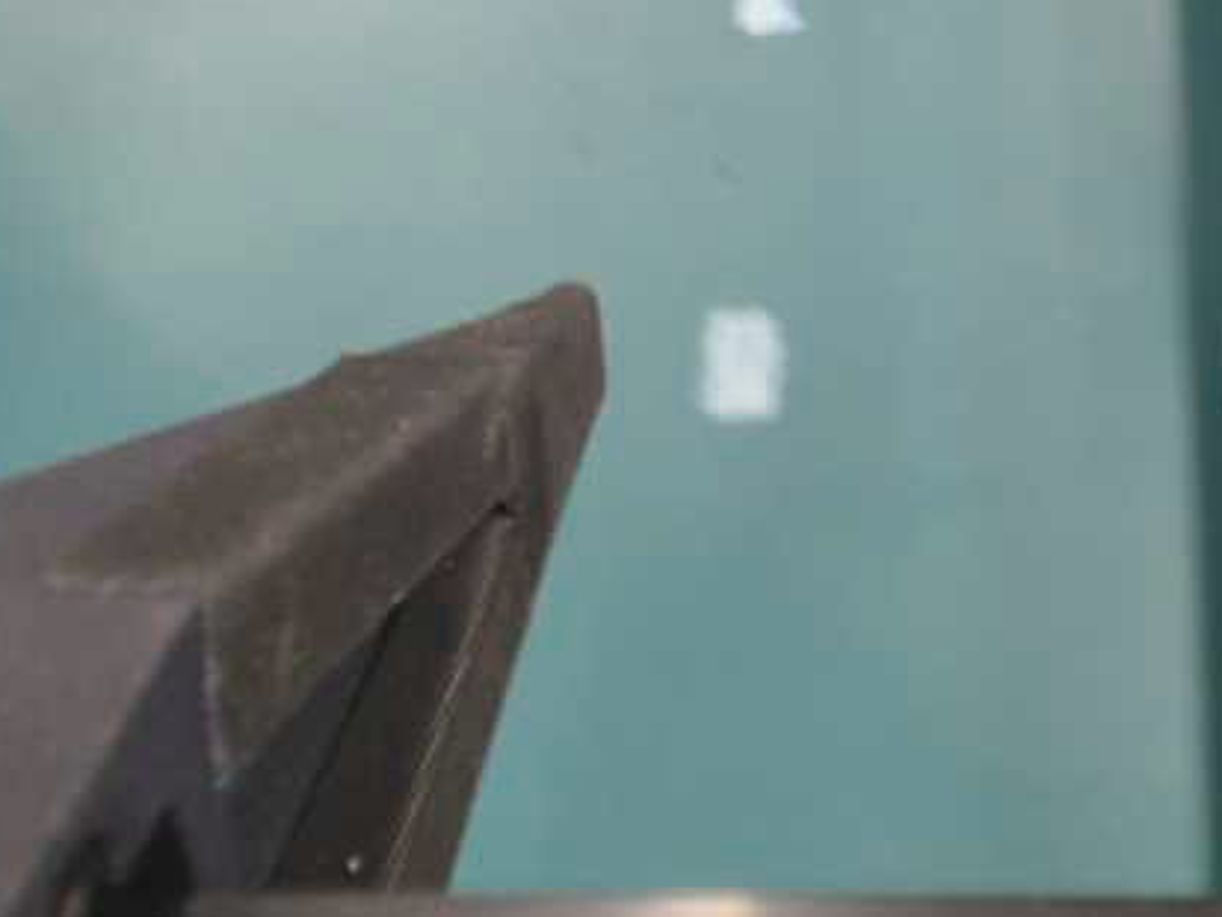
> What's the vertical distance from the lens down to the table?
25.9 cm
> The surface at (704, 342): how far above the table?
0.0 cm
